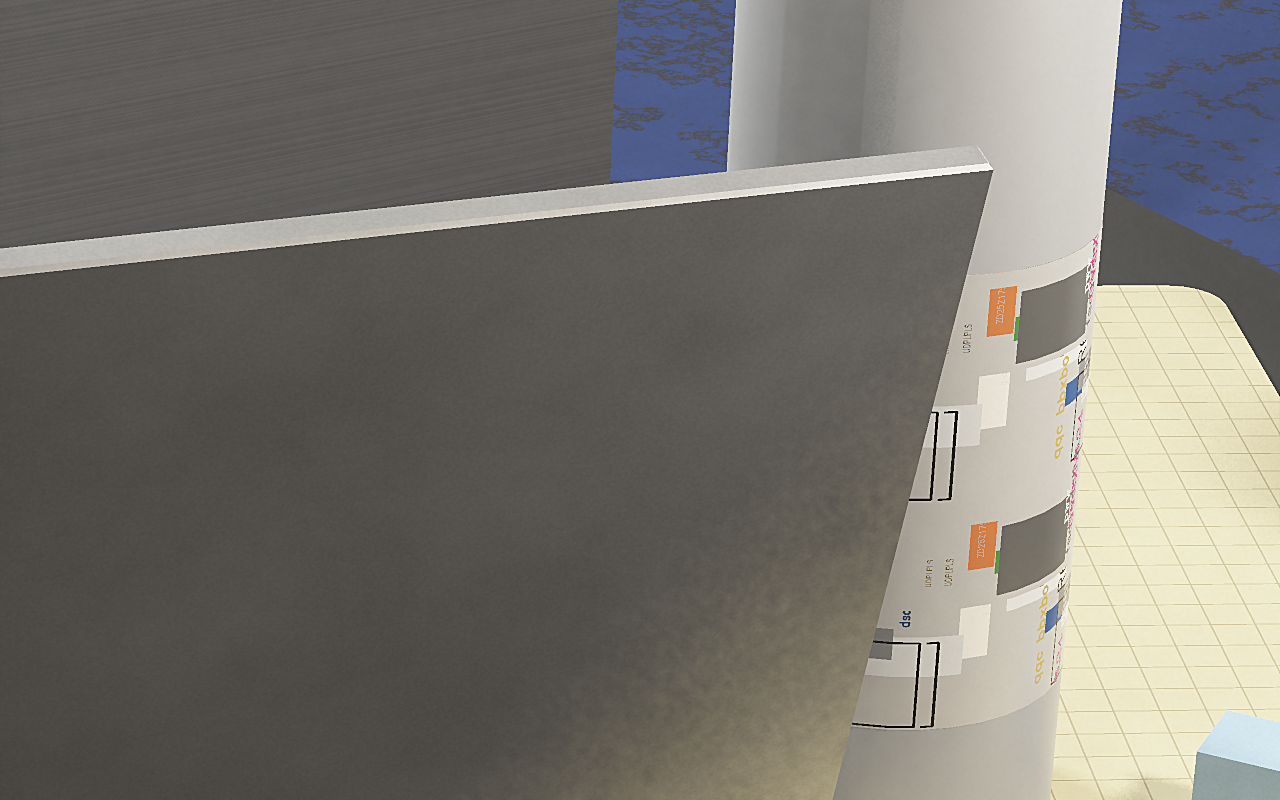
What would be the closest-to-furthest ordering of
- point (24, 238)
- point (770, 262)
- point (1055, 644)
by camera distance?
point (770, 262), point (1055, 644), point (24, 238)

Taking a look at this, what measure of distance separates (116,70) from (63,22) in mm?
30

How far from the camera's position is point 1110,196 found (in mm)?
1543

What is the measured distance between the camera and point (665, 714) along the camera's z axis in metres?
1.026

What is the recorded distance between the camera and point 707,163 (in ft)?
12.877

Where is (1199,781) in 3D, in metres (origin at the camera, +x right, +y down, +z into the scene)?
(0.135, 0.092, 1.133)

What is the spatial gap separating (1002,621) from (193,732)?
0.216 metres

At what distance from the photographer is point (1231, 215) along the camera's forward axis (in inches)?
152.31

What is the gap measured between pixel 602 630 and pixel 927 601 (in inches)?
4.51

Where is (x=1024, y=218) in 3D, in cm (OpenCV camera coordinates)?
(8.6, -4.1, 105.5)

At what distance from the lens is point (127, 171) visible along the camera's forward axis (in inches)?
66.35

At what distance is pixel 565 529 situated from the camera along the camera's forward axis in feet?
3.201

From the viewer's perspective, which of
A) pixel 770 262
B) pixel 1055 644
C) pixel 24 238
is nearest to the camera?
pixel 770 262

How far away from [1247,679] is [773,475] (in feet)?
0.897

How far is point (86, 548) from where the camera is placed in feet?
3.052

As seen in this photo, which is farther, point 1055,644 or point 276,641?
point 1055,644

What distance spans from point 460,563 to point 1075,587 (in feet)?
1.097

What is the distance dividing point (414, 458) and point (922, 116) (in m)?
0.161

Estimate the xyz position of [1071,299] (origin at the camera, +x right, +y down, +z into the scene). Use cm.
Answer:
(9.9, -2.3, 107.6)

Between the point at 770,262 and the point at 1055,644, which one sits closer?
the point at 770,262

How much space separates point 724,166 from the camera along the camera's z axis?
392.0cm

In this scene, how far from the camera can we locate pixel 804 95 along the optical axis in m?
1.048
